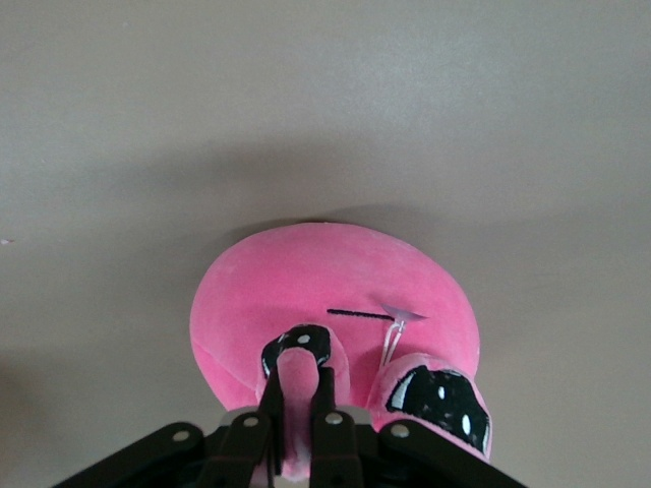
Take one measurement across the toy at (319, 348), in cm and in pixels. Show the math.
Real span ≈ 16.3 cm
Edge pixels: (198, 362), (477, 332)
Apparent span = sqrt((477 - 198)^2 + (362 - 332)^2) = 281 px
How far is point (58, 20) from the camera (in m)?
0.263
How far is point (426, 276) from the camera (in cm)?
23.0
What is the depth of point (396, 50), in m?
0.266
